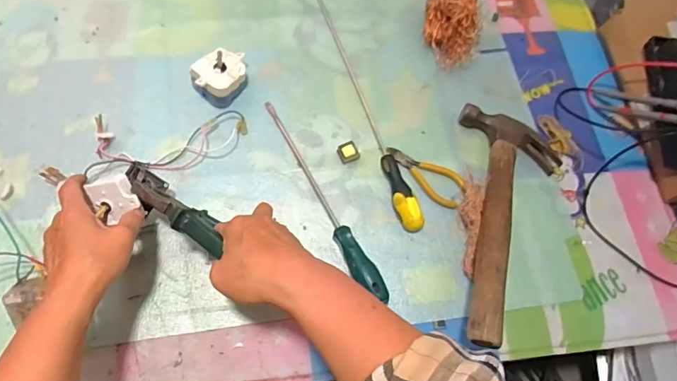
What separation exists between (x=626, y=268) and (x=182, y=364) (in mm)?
508

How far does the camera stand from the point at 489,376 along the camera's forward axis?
0.284 m

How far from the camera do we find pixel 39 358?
315 mm

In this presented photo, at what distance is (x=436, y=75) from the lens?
2.054ft

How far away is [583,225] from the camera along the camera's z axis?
22.45 inches

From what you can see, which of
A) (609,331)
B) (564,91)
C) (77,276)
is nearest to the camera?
(77,276)

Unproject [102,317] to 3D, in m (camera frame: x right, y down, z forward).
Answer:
(-0.256, 0.138, 0.477)

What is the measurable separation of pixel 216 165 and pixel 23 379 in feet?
1.002

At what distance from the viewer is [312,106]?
0.592 metres

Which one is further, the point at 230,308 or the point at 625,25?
the point at 625,25

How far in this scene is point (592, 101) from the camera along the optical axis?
0.625 m

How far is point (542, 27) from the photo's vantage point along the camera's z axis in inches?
26.36

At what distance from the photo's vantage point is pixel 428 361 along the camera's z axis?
28.9 centimetres

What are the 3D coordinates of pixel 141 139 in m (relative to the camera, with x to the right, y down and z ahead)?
(-0.252, -0.065, 0.559)

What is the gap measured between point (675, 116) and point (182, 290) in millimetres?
588

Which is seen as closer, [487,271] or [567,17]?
[487,271]

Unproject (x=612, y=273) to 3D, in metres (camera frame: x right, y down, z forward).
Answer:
(0.311, 0.094, 0.552)

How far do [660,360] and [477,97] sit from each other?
1.425 feet

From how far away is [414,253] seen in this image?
1.758 feet

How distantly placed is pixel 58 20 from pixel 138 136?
0.752 ft

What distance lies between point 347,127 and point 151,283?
11.89 inches

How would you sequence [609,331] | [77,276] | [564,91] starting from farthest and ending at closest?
[564,91] → [609,331] → [77,276]
